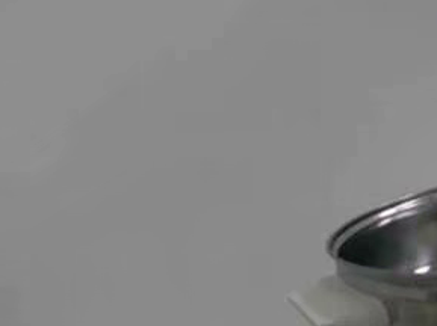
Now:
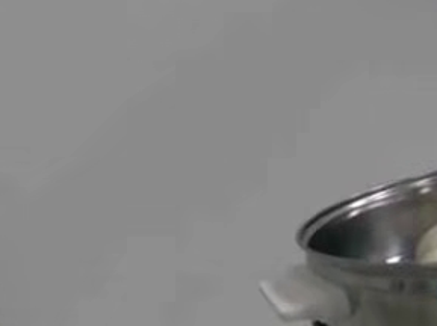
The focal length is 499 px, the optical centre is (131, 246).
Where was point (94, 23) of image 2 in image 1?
[110, 37]
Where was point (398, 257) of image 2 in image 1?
[427, 267]
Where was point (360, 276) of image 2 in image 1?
[396, 288]
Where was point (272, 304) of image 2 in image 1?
[306, 315]
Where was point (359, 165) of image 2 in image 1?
[377, 174]
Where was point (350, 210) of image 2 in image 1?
[379, 219]
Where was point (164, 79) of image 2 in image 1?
[180, 91]
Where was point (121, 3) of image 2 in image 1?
[137, 17]
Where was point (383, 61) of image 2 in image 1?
[400, 70]
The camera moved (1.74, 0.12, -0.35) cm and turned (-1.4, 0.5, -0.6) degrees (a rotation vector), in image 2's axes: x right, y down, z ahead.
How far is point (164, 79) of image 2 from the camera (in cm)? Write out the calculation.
Match in image 1: (180, 91)
Lens distortion: small
Corrected for the turn = (180, 91) rotated by (1.4, -0.5, 0.6) degrees = (178, 78)
Parallax in x = 178 - 164 = 14 px
Pixels from centre = 178 - 131 = 47 px
Depth = (focal length · move right - pixels from centre · move ahead) / parallax = (499 · 1.74 - 47 · (-0.35)) / 14 = (868.26 - (-16.45)) / 14 = 884.71 / 14 = 63.2 cm
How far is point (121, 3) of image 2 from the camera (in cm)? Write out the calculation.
Match in image 1: (137, 17)
Lens distortion: small
Corrected for the turn = (137, 17) rotated by (1.4, -0.5, 0.6) degrees = (135, 2)
Parallax in x = 135 - 121 = 14 px
Pixels from centre = 135 - 131 = 4 px
Depth = (focal length · move right - pixels from centre · move ahead) / parallax = (499 · 1.74 - 4 · (-0.35)) / 14 = (868.26 - (-1.4)) / 14 = 869.66 / 14 = 62.1 cm
